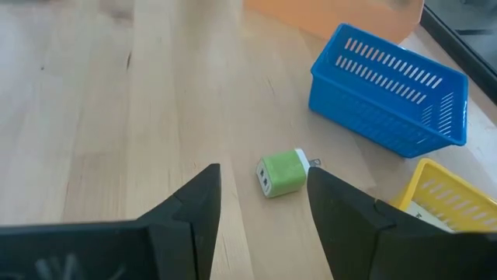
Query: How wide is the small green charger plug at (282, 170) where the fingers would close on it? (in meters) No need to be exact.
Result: 0.03
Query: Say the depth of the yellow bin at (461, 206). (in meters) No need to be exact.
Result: 0.21
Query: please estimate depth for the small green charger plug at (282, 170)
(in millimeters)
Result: 212
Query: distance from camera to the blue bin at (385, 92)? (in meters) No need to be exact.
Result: 0.33
